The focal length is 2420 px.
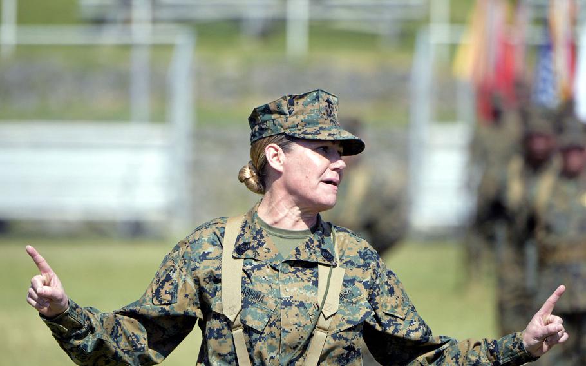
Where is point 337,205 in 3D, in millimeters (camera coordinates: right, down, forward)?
(318, 160, 17453)

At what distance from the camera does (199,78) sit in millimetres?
57125

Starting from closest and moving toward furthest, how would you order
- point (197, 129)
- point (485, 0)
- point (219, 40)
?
point (485, 0) → point (197, 129) → point (219, 40)

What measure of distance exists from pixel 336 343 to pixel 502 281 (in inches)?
495

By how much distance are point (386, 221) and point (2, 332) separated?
24.4 feet

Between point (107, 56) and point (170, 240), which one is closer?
point (170, 240)

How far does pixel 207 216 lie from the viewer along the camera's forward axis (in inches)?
1858

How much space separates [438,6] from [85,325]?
197ft

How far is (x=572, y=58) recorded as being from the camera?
33.7m

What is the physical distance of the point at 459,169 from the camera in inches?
1681

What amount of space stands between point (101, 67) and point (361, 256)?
46181 millimetres

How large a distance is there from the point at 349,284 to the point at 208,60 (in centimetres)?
4937

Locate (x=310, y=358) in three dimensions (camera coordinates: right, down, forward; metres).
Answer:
(0.06, 0.63, 8.70)

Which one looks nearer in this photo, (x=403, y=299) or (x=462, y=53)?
(x=403, y=299)

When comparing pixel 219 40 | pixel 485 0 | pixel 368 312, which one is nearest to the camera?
pixel 368 312

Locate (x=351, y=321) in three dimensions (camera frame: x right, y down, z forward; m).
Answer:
(0.21, 0.50, 8.80)

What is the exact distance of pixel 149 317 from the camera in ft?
29.5

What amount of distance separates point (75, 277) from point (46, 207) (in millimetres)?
11071

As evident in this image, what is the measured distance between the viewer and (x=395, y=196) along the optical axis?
1848 cm

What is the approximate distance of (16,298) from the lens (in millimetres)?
28719

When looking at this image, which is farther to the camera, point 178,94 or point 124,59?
point 124,59

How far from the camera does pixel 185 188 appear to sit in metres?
43.7

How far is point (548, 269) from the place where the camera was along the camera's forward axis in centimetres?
1828
